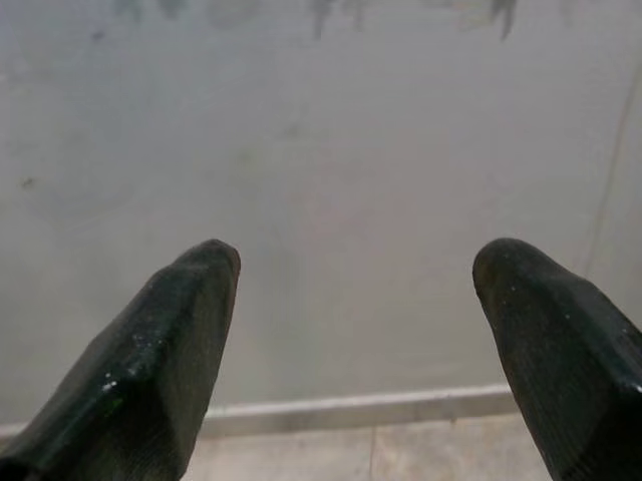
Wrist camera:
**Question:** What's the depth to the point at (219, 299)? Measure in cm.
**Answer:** 8.4 centimetres

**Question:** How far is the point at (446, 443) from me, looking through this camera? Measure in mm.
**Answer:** 873 millimetres

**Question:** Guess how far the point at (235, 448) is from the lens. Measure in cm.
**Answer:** 90.2 centimetres

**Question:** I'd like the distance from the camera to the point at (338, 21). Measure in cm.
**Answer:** 50.9 centimetres

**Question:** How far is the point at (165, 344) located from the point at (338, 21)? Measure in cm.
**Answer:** 53.1 centimetres

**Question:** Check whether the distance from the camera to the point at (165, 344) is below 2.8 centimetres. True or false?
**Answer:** false

